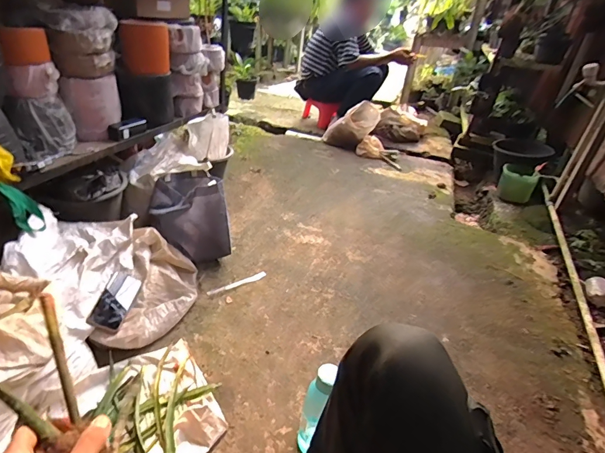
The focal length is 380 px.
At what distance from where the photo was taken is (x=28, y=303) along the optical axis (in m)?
0.746

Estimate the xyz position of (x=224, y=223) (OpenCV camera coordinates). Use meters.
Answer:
(-0.249, -0.010, 1.201)

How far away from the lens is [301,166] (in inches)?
80.64

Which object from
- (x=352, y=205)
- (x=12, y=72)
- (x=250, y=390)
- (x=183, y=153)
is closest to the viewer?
(x=250, y=390)

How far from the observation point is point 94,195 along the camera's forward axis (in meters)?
1.105

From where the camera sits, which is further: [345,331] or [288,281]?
[288,281]

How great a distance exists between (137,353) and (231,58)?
1745 millimetres

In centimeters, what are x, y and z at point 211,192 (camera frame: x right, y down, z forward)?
(-27.4, -10.0, 112.6)

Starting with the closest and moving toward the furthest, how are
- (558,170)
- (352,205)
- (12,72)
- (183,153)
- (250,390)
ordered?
(250,390) → (12,72) → (183,153) → (352,205) → (558,170)

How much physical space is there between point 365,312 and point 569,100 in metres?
1.285

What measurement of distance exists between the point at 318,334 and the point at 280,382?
0.634 ft

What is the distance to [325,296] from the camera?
120.0 cm

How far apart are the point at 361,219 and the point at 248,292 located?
668 mm

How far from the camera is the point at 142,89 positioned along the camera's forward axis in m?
1.306

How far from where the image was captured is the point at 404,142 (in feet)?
8.107

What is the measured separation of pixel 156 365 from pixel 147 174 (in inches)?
26.72

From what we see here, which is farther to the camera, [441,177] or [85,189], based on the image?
[441,177]

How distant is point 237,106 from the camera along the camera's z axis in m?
2.772

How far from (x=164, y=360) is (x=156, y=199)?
1.909ft

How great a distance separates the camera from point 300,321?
109.5 cm

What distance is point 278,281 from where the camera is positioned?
1.229 meters

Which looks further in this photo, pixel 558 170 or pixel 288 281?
pixel 558 170

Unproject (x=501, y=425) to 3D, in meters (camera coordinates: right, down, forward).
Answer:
(0.436, 0.440, 0.882)
